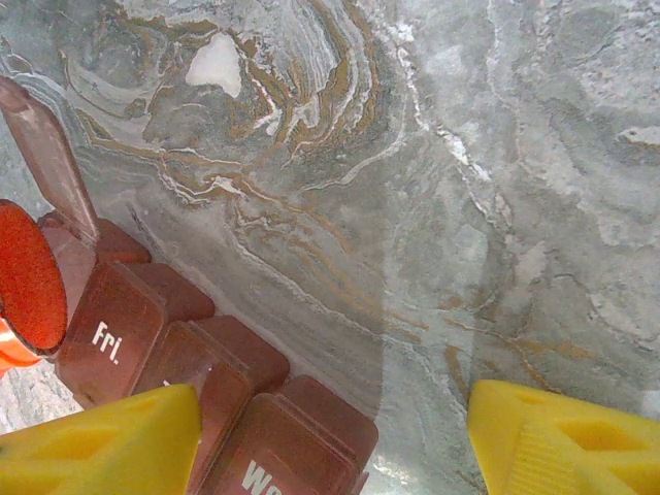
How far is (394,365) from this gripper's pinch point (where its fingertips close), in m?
0.02

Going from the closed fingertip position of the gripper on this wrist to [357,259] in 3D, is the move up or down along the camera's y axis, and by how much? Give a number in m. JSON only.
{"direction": "up", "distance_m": 0.032}

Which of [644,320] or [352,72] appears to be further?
[352,72]

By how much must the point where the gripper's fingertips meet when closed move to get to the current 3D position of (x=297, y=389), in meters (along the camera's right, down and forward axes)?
(-0.009, -0.001, 0.003)

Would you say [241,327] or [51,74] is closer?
[241,327]

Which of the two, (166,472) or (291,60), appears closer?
(166,472)

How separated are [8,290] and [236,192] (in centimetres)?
5.9

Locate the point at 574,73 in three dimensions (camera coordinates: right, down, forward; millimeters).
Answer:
(54, -39, 88)

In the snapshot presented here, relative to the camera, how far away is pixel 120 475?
0.200ft

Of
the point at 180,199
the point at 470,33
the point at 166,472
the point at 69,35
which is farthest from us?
the point at 69,35

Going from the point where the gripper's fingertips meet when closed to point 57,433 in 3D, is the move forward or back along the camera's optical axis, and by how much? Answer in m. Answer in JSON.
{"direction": "back", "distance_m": 0.025}

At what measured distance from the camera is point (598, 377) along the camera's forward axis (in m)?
0.09

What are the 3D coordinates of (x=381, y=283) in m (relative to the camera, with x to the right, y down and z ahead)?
(0.013, 0.009, 0.103)

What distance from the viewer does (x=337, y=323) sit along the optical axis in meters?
0.11

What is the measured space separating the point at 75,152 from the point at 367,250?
115 mm

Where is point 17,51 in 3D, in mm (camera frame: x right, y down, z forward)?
(-124, -77, 157)

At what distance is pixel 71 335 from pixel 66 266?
0.02 meters

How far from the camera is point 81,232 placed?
0.352 ft

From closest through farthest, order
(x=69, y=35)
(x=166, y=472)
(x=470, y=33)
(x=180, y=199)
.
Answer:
(x=166, y=472)
(x=470, y=33)
(x=180, y=199)
(x=69, y=35)

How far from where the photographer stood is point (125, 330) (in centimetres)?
10.2

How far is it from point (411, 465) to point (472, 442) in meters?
0.02

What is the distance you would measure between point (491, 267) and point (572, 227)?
0.063 ft

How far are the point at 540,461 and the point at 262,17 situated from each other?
12.7 centimetres

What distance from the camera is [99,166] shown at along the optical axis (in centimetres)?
14.0

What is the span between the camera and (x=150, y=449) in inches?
2.76

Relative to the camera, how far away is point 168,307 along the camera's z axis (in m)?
0.10

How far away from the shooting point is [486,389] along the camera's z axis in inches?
3.36
